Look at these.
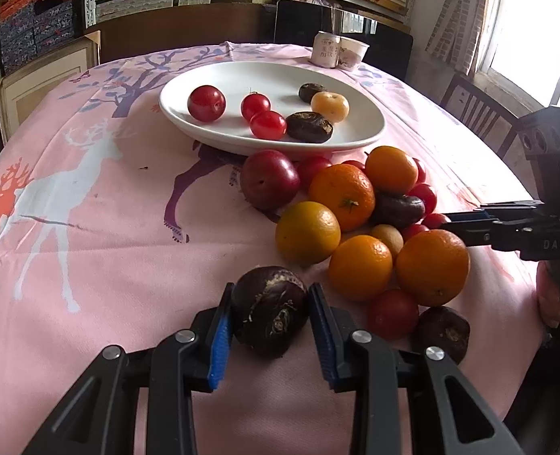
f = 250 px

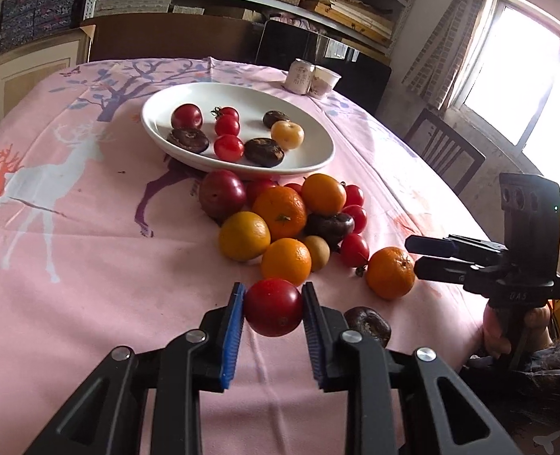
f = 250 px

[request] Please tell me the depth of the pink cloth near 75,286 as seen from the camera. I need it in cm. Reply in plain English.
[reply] I'd say 12.2 centimetres.
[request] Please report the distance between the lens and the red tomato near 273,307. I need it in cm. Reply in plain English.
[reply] Around 10.5 centimetres.
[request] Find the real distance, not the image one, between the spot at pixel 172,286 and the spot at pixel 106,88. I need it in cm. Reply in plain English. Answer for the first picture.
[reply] 41.4 centimetres
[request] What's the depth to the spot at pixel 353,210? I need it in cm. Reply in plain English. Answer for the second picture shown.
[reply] I'd estimate 23.6 centimetres.
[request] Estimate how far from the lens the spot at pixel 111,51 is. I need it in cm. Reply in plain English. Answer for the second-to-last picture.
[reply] The camera is 72.7 centimetres from the spot at pixel 111,51.
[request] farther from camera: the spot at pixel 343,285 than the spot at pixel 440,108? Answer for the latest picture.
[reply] No
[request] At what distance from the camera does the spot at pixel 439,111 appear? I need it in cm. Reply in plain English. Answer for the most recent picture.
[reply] I'd estimate 119.8 centimetres.
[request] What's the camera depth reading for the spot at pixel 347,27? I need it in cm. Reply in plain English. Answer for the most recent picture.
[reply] Somewhere near 111.4 centimetres.
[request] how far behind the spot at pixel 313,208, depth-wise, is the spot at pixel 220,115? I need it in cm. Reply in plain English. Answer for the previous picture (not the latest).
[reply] About 9.0 centimetres.
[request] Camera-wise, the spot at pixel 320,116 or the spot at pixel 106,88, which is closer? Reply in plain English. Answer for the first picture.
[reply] Pretty sure it's the spot at pixel 320,116.
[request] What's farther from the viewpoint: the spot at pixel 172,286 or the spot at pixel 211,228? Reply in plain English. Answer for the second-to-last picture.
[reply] The farther one is the spot at pixel 211,228.
